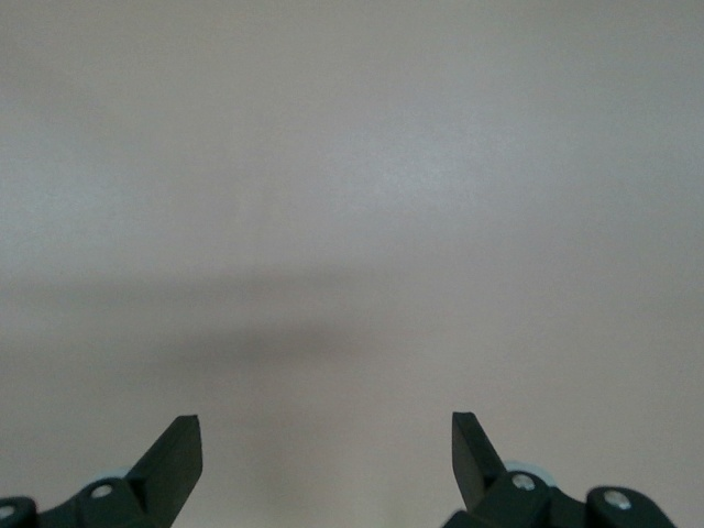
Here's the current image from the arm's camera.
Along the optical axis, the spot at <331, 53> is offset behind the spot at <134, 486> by 0.450 m.
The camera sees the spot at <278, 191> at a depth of 0.589 m.
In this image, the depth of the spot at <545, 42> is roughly 0.556 m.
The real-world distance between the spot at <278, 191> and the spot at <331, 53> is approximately 0.197 m.
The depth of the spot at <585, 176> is 0.577 m.
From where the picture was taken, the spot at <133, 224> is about 0.599 m away.
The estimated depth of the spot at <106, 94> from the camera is 0.576 m.
